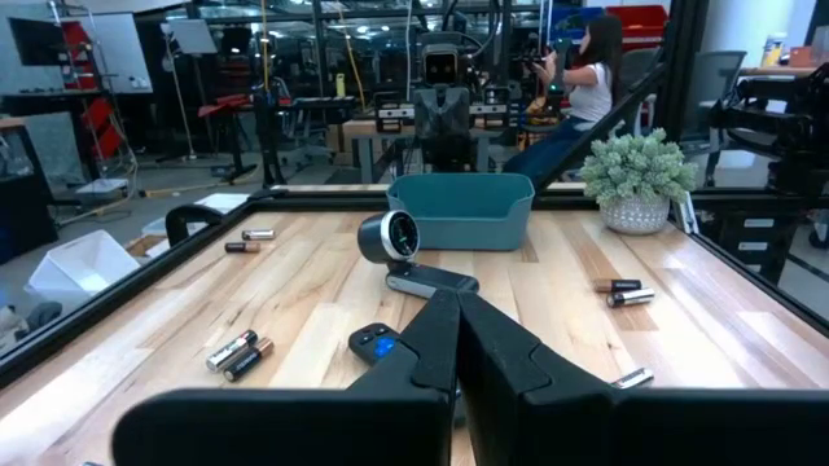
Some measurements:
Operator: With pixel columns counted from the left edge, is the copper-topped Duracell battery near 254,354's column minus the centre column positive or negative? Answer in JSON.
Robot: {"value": "negative"}
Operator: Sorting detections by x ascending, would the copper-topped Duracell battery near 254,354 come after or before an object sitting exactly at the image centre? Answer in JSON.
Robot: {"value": "before"}
